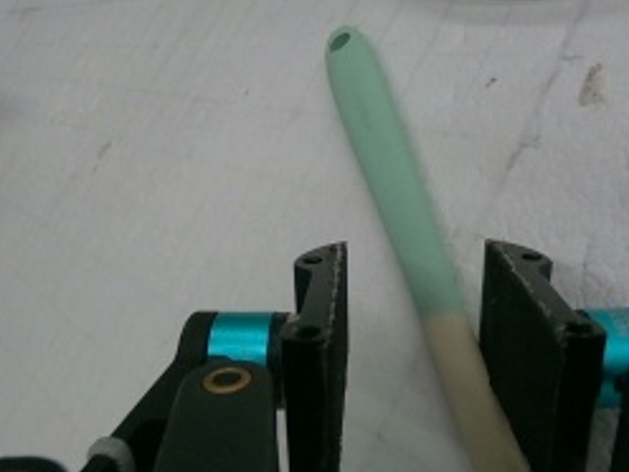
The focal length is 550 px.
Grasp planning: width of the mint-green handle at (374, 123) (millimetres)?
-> 12 mm
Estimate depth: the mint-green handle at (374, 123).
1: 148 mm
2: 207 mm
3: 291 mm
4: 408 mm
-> 1
